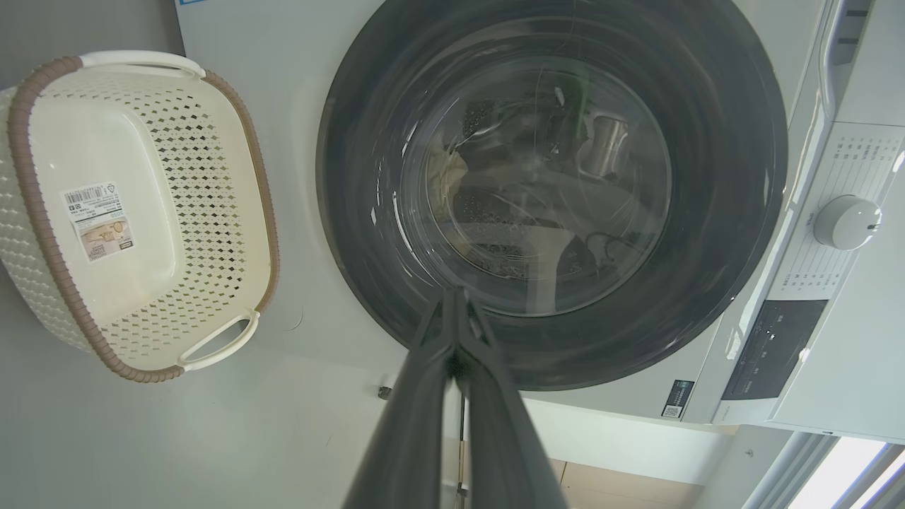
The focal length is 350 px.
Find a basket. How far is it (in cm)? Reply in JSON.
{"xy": [199, 177], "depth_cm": 44.6}
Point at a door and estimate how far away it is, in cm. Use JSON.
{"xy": [707, 248], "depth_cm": 35.8}
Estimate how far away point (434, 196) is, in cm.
45.0
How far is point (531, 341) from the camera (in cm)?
43.9
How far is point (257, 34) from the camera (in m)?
0.407
